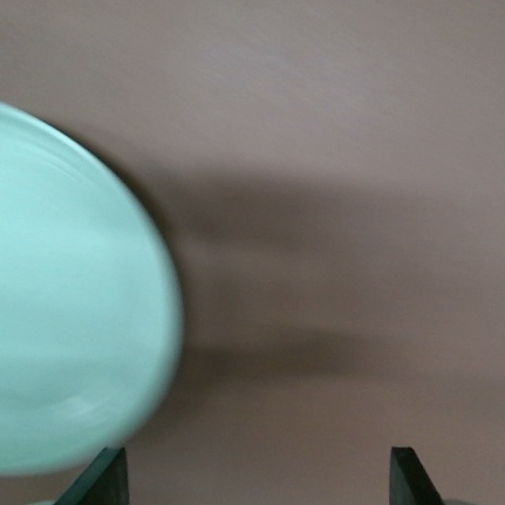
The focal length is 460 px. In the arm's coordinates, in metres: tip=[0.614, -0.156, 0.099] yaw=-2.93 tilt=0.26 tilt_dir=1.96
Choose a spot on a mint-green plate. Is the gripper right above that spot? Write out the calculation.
Mint-green plate: at (87, 282)
Going straight down, the gripper lands at: (261, 332)
Error right in the image: about -0.093 m
Error up in the image: about 0.034 m
Image right, in the arm's axes = (cos(yaw), sin(yaw)) = (cos(-2.93), sin(-2.93)) = (-0.978, -0.210)
Image up, in the arm's axes = (-sin(yaw), cos(yaw)) = (0.210, -0.978)
Move = error right * image right + error up * image up = -0.093 * (-0.978, -0.210) + 0.034 * (0.210, -0.978) = (0.098, -0.014) m
New position = tip + move = (0.614, -0.156) + (0.098, -0.014) = (0.712, -0.170) m
Length of the move = sqrt(0.098^2 + (-0.014)^2) = 0.099 m
Lined up (within 0.02 m)? 0.099 >= 0.02, so no
